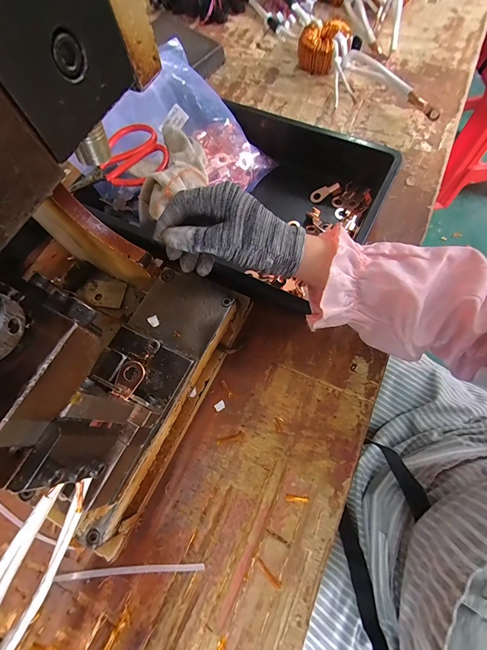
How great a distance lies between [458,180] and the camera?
1016mm

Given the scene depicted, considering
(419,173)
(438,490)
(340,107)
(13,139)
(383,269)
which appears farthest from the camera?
(340,107)

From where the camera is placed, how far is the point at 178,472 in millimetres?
338

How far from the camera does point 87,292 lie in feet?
1.320

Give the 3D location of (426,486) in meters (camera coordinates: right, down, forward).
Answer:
(0.218, 0.192, 0.368)

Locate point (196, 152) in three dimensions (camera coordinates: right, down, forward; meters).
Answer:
(-0.059, -0.219, 0.393)

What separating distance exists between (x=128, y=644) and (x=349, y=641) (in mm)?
247

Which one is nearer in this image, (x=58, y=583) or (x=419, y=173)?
(x=58, y=583)

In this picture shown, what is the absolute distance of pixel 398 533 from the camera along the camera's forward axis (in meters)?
0.355

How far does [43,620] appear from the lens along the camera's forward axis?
29.7 centimetres

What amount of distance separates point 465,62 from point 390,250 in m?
0.472

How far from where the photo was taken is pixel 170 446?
333 millimetres

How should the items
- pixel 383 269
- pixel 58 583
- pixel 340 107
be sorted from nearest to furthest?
pixel 383 269 < pixel 58 583 < pixel 340 107

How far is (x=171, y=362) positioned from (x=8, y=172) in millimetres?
207

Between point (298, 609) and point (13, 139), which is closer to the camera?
point (13, 139)

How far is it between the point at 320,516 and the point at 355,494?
18.1 cm

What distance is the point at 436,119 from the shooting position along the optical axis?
1.491 feet

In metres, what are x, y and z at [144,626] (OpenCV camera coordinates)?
(-0.093, 0.283, 0.291)

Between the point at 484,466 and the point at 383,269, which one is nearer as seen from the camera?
the point at 383,269

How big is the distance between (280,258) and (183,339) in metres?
0.119

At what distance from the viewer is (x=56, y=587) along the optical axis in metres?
0.305

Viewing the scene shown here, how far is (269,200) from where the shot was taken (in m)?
0.466

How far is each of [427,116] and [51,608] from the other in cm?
75.7
